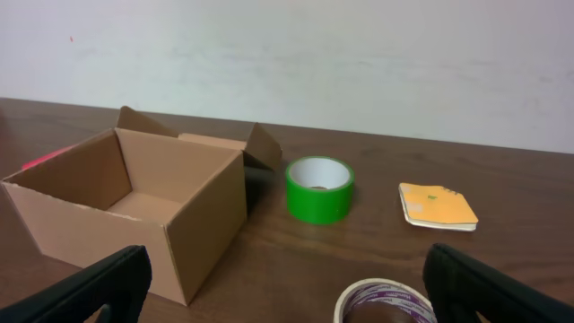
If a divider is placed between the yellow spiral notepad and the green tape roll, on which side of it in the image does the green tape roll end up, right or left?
Left

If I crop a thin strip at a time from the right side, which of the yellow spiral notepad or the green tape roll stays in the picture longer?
The green tape roll

